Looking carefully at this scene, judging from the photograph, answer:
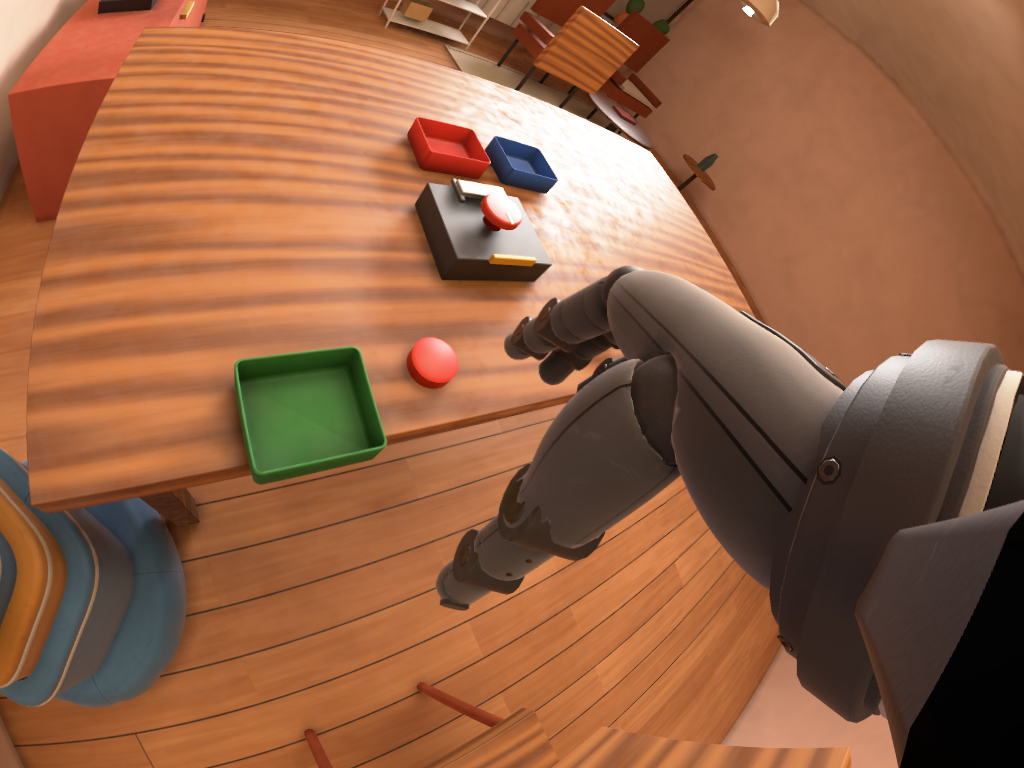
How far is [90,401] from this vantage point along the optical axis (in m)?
0.26

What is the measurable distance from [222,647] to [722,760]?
3.397 feet

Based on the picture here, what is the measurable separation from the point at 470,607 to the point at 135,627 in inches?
35.23

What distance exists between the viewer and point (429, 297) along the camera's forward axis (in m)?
0.55

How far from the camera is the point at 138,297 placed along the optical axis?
32.2cm

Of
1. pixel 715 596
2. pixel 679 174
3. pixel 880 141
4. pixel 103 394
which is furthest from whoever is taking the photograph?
pixel 679 174

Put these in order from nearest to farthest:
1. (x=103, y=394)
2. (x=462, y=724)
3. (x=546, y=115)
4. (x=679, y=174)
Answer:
(x=103, y=394) < (x=462, y=724) < (x=546, y=115) < (x=679, y=174)

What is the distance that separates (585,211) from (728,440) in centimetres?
95.6

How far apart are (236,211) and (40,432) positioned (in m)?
0.35

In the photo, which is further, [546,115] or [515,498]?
[546,115]

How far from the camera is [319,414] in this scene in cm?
39.9

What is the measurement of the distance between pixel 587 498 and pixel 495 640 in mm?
1263

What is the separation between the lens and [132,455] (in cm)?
27.3

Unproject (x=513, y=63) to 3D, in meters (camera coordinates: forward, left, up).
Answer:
(3.354, -0.015, 3.153)

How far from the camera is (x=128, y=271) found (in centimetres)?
32.1

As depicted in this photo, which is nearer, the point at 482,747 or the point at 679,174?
the point at 482,747

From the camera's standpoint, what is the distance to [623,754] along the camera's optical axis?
0.38 m

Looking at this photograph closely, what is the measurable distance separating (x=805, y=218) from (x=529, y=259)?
171.88 inches

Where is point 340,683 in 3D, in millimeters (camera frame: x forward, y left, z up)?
(829, 435, -760)

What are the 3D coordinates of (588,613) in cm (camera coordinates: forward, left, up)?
(132.8, -26.9, -80.7)

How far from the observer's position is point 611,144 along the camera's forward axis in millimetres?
1294

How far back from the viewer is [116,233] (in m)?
0.32

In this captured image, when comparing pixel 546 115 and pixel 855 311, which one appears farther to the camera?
pixel 855 311
